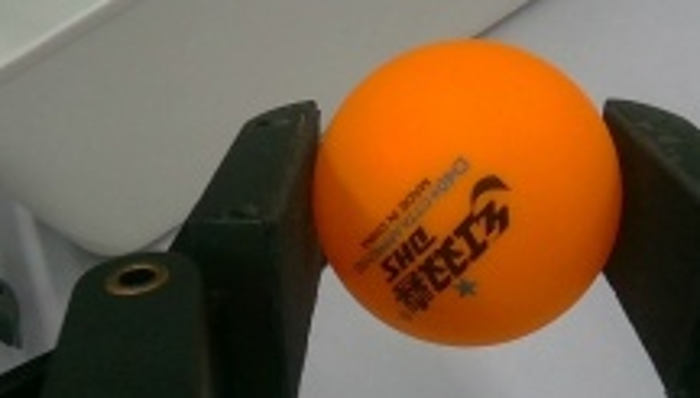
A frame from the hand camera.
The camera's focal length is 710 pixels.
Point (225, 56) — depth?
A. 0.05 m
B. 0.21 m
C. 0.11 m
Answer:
B. 0.21 m
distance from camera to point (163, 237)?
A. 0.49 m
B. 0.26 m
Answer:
B. 0.26 m
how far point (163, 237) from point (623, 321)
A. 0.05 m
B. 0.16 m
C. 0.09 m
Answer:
B. 0.16 m
